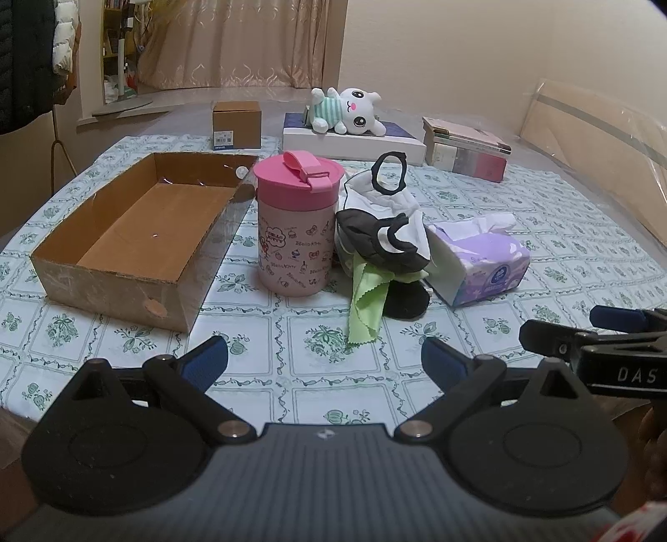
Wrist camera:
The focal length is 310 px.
Operator: Please verify whether the lens is less than 10 cm from the green cloth @ 367,309.
A. No
B. Yes
Robot: A. No
Operator: The small carton @ 236,124 closer than 30 cm to the lens?
A. Yes
B. No
Robot: B. No
Operator: Depth comparison between the open cardboard box @ 125,284 and the surface at 106,137: which is farther?
A. the open cardboard box @ 125,284
B. the surface at 106,137
Robot: B. the surface at 106,137
Operator: whats closer to the camera the surface at 482,368 or the pink cup @ 296,234
A. the surface at 482,368
B. the pink cup @ 296,234
Robot: A. the surface at 482,368
Operator: What's the camera depth reading for the surface at 392,343?
A. 83 cm
B. 30 cm
C. 138 cm
D. 50 cm
Robot: B. 30 cm
Operator: I need the actual distance from the small carton @ 236,124 to the pink cup @ 296,234, not the on-screen one.
A. 11 cm
B. 24 cm
C. 53 cm
D. 5 cm
Robot: C. 53 cm
Operator: Estimate the camera's range to the surface at 420,379.
A. 3 cm
B. 27 cm
C. 13 cm
D. 7 cm
Robot: B. 27 cm
Operator: What is the true 3D distance from the green cloth @ 367,309 to the open cardboard box @ 125,284?
A. 87 cm
B. 24 cm
C. 45 cm
D. 13 cm
Robot: B. 24 cm
